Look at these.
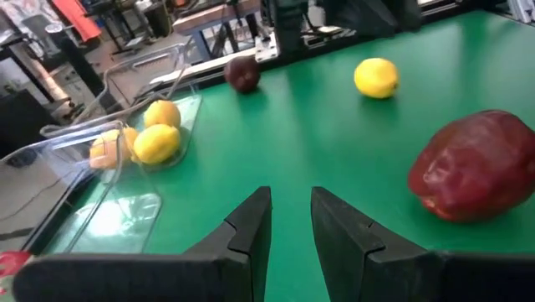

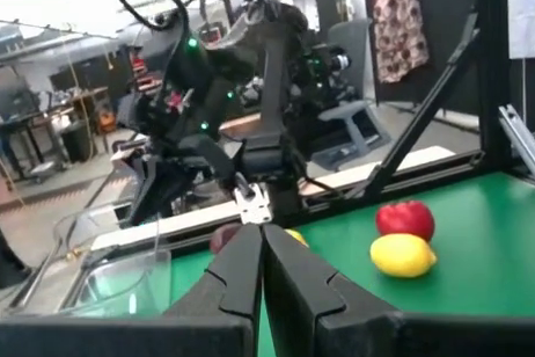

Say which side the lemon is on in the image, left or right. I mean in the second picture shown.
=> right
